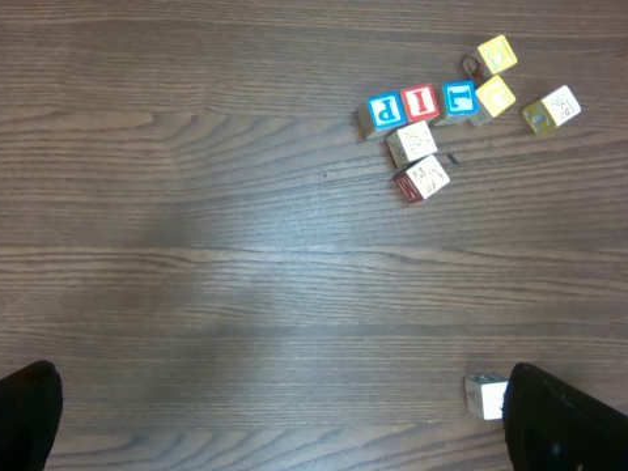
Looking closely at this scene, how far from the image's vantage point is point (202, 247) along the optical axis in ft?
1.227

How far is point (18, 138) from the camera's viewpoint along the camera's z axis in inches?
13.77

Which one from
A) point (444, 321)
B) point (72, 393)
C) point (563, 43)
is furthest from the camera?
point (563, 43)

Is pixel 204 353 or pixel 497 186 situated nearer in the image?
pixel 204 353

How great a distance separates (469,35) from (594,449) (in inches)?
17.78

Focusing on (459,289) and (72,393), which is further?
(459,289)

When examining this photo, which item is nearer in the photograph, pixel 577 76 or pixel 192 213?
pixel 192 213

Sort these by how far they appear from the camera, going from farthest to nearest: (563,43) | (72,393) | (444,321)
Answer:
(563,43), (444,321), (72,393)

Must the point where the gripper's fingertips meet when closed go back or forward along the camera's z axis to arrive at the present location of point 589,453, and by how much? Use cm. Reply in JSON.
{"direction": "back", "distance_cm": 2.5}

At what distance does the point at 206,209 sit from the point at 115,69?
152 millimetres

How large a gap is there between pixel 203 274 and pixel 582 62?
44.0 cm

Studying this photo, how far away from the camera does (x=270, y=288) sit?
383mm

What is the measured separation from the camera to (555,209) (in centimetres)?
44.2

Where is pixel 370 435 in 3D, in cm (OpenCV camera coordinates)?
(5.1, 18.2, 39.2)

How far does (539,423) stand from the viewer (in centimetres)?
8.0

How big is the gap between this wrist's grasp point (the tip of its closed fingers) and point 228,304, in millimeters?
290

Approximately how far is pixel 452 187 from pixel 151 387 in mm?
334

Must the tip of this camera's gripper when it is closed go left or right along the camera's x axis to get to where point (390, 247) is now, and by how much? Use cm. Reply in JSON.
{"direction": "right", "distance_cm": 8.0}

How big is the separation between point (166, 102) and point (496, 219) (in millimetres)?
332

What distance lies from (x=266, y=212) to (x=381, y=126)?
0.418ft

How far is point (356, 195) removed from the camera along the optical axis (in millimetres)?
404

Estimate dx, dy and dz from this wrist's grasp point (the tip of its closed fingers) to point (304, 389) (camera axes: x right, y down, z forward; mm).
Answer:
(0, 105, 289)

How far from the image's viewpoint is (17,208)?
0.346 m

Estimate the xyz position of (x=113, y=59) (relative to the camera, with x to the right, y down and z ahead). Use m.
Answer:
(-0.183, -0.160, 0.370)

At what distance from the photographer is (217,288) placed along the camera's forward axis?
374 millimetres

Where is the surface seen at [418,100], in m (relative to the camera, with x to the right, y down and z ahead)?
(0.092, -0.121, 0.389)

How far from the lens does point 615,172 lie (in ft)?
1.504
